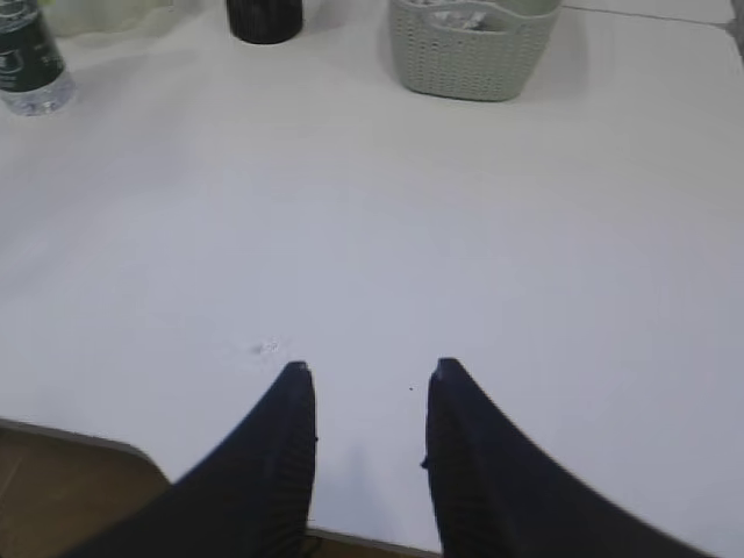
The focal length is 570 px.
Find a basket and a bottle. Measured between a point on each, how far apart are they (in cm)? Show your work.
Basket: at (477, 64), depth ≈ 50.1 cm
Bottle: at (37, 86), depth ≈ 49.9 cm
Difference in the image plane ≈ 38.3 cm
Depth difference = 50.1 - 49.9 = 0.2 cm
Distance = sqrt(difference in the image plane^2 + depth difference^2) = sqrt(38.3^2 + 0.2^2) = 38.3 cm
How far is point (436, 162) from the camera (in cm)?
48.9
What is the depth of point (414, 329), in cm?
38.2
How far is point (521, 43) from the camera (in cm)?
48.1
